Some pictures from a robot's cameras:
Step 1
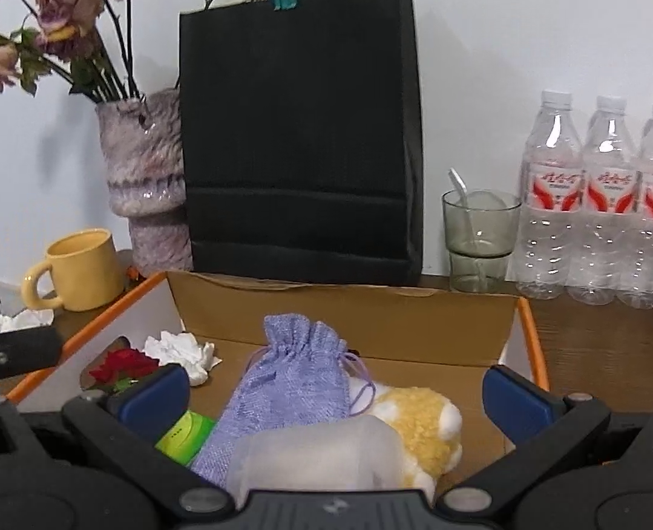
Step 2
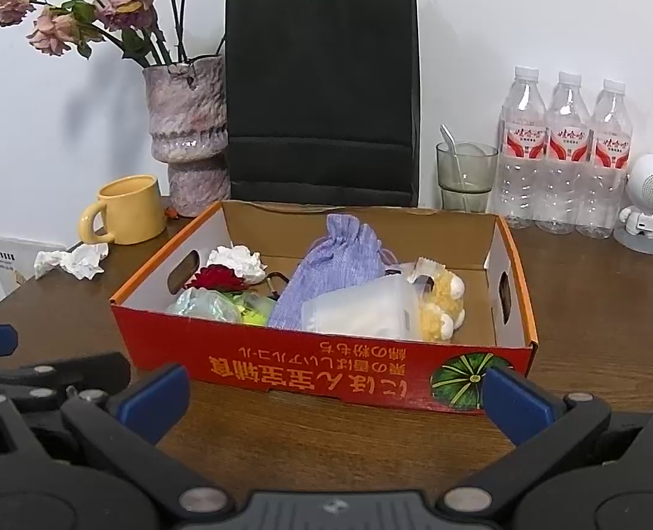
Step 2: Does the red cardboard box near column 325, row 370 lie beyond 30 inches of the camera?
No

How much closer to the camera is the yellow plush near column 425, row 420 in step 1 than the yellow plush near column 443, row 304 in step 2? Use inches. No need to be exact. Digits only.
5

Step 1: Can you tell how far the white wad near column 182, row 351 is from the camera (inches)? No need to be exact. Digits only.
15

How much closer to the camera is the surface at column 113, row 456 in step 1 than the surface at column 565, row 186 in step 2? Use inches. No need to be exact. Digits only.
19

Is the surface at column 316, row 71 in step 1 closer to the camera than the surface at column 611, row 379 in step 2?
No

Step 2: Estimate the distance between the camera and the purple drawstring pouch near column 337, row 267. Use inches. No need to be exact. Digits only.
16

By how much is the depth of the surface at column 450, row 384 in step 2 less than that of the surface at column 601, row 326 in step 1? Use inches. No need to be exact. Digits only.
4

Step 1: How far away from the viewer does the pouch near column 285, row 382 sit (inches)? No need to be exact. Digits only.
11

